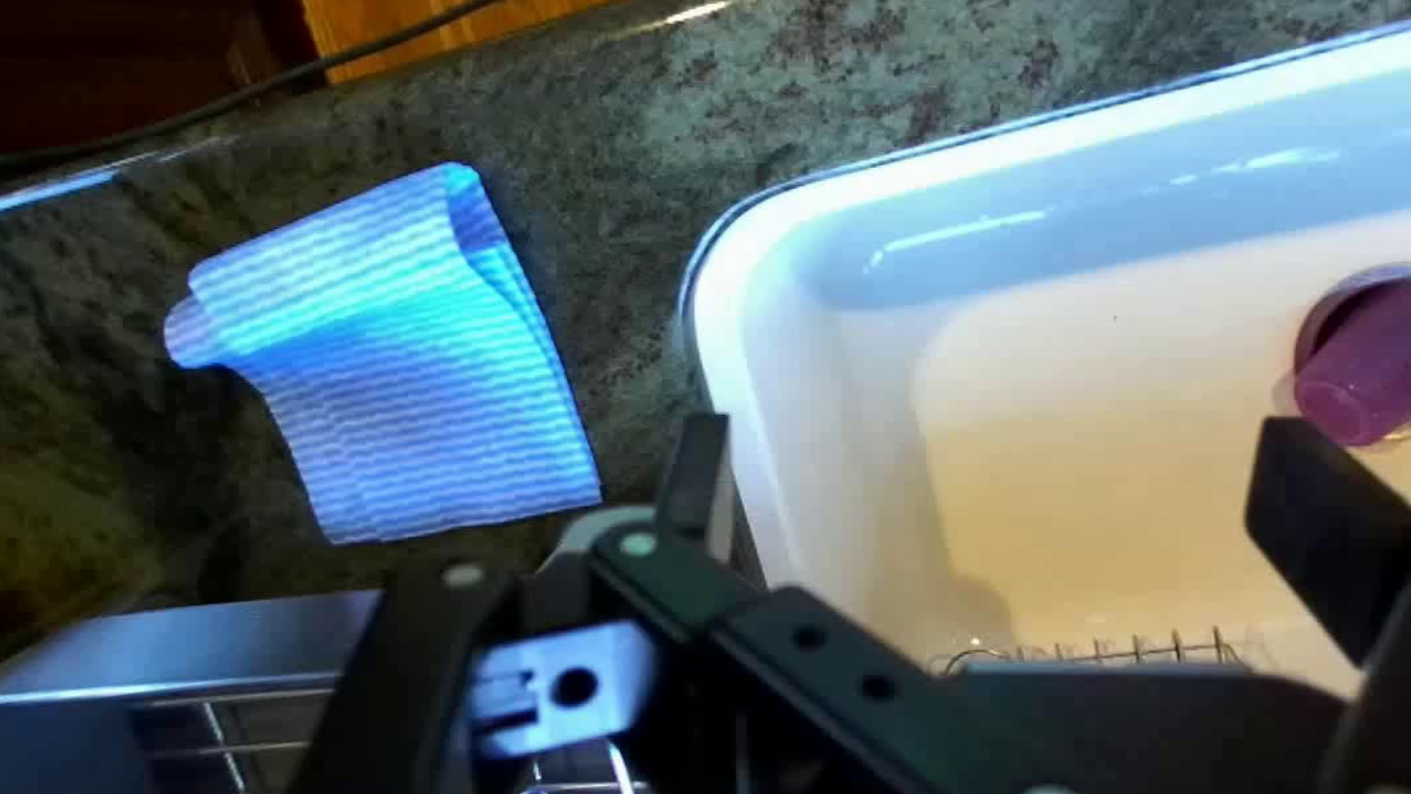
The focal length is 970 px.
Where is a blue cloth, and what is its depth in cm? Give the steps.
Pixel: (403, 362)
Edge pixels: (306, 217), (440, 532)
Size in the image = sqrt((440 - 306)^2 + (532 - 217)^2) = 342 px
True size: about 16.7 cm
Depth = focal length * true size / size in the image = 970 * 16.7 / 342 = 47.4 cm
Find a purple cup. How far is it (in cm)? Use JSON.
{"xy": [1394, 362], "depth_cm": 57.5}
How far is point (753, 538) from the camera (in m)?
0.48
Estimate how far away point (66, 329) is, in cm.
50.9
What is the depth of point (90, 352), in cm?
51.0
